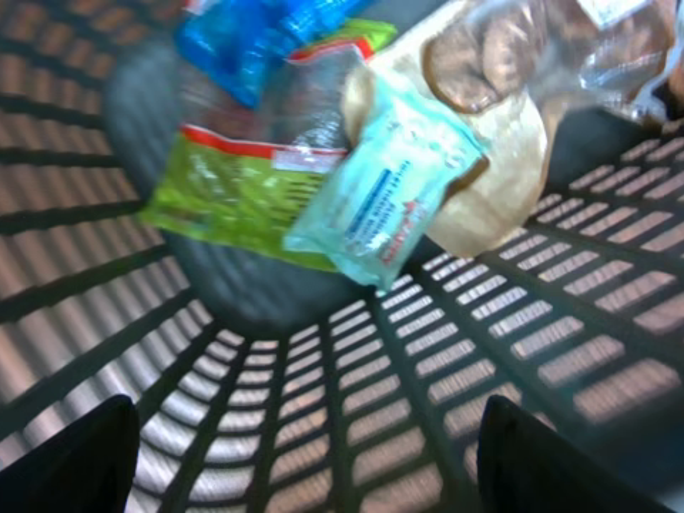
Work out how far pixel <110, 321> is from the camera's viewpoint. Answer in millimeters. 220 millimeters
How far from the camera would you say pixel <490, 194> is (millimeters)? 307 millimeters
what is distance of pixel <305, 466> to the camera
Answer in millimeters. 183 millimeters
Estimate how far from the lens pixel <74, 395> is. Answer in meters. 0.18 meters
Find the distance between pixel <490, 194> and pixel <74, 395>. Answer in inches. 10 inches
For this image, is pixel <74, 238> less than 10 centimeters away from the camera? No
